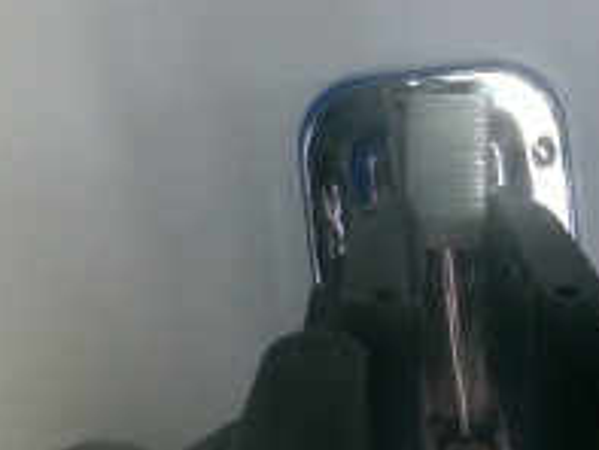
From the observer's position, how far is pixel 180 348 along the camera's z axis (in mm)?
158

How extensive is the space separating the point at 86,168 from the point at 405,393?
11.0cm

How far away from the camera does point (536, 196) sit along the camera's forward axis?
125 mm

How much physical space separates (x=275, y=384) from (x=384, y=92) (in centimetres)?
8.6

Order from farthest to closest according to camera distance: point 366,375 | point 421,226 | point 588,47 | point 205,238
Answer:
point 205,238
point 588,47
point 421,226
point 366,375

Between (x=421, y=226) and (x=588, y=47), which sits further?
(x=588, y=47)

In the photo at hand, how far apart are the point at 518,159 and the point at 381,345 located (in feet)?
0.219

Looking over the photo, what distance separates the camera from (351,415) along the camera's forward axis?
61 mm

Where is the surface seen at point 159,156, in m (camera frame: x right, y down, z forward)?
(-0.031, -0.016, 0.157)

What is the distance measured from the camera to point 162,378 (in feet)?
0.524

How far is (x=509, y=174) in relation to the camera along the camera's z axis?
5.05 inches

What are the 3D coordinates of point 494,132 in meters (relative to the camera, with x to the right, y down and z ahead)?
(0.038, -0.018, 0.125)

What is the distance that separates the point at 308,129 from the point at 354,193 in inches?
0.75

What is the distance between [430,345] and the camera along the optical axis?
0.096 m

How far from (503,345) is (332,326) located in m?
0.024

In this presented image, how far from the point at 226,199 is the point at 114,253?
0.030m

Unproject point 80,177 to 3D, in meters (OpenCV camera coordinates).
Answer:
(-0.050, -0.011, 0.161)

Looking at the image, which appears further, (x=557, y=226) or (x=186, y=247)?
(x=186, y=247)

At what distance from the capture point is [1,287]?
0.166 meters

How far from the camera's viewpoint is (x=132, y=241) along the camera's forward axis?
0.159m

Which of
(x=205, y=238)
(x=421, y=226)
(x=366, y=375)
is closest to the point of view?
(x=366, y=375)

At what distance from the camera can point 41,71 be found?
161mm

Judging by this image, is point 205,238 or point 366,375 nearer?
point 366,375
